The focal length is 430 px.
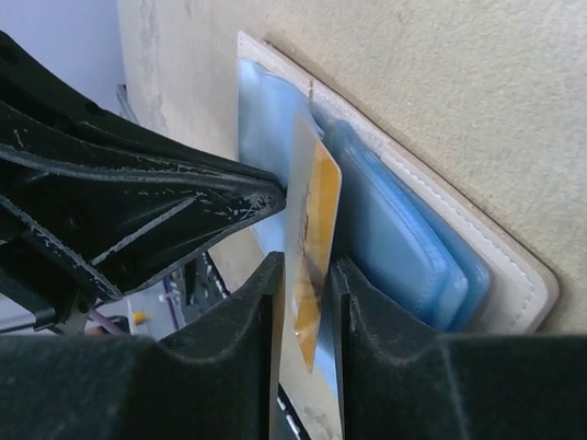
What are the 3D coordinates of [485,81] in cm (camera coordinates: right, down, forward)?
(4.2, -3.0, 9.2)

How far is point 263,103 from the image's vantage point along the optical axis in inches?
6.87

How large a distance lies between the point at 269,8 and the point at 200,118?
0.134m

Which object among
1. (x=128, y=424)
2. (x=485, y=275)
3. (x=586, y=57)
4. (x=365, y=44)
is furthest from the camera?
(x=365, y=44)

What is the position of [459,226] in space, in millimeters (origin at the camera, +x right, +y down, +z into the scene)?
(41, 1, 105)

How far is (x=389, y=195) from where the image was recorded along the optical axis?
11.7cm

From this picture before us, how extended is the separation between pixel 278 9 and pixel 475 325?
0.452ft

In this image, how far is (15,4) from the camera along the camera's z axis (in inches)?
20.95

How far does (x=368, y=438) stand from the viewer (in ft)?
0.216

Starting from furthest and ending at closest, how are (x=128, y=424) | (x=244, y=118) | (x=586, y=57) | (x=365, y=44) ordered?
(x=244, y=118), (x=365, y=44), (x=586, y=57), (x=128, y=424)

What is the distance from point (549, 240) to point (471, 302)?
0.078 ft

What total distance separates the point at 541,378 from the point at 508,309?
0.225 ft

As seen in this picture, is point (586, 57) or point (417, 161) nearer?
point (586, 57)

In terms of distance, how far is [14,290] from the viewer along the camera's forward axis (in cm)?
16.0

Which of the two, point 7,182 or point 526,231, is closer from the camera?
point 526,231

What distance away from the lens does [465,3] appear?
0.303 feet

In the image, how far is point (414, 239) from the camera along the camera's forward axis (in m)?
0.107

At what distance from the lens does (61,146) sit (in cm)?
14.5

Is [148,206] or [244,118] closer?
[148,206]

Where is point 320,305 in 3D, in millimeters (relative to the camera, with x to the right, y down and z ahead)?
(9, 30, 151)

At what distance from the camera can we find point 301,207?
5.93 inches

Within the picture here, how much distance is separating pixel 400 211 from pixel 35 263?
0.465ft
